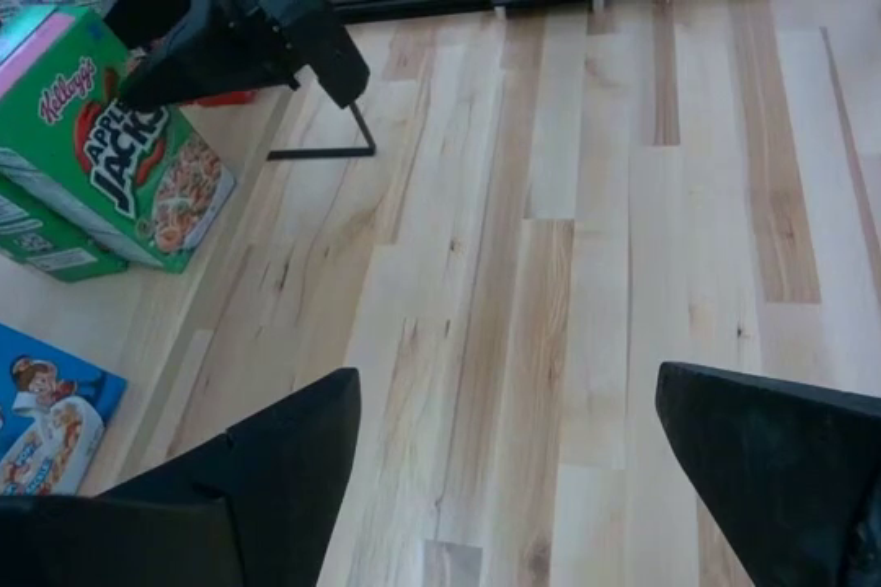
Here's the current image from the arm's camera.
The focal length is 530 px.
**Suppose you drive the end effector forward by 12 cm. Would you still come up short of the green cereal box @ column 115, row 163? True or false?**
true

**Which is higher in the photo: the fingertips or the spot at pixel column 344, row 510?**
The fingertips are higher in the photo.

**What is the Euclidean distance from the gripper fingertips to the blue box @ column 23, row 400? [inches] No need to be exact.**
The gap is 9 in.

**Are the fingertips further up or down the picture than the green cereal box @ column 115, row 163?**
The fingertips are further down in the picture.

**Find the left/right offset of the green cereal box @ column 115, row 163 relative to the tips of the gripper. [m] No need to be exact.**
About 0.18 m to the left.

